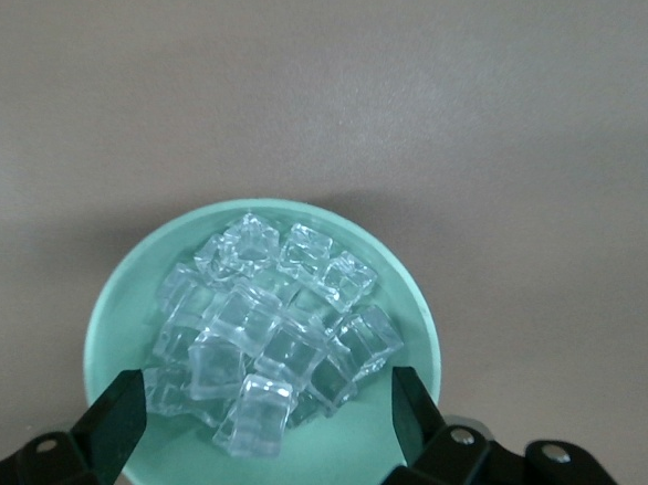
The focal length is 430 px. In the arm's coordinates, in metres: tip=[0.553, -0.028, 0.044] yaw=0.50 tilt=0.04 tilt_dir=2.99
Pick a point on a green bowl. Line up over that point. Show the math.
Green bowl: pixel (349, 446)
Spot straight below the gripper: (272, 358)
Offset right in the picture ≈ 0.033 m
Offset up in the picture ≈ -0.036 m
Picture right, in the arm's axes = (cos(yaw), sin(yaw)) = (cos(0.50), sin(0.50)) = (0.878, 0.479)
Picture up, in the arm's axes = (-sin(yaw), cos(yaw)) = (-0.479, 0.878)
Move = offset right × picture right + offset up × picture up = 0.033 × (0.878, 0.479) + (-0.036) × (-0.479, 0.878) = (0.046, -0.016) m
Target = tip + move = (0.553, -0.028) + (0.046, -0.016) = (0.599, -0.044) m
Length of the move = √(0.046² + (-0.016)²) = 0.049 m
Lined up before moving (within 0.02 m)? 0.049 ≥ 0.02, so no
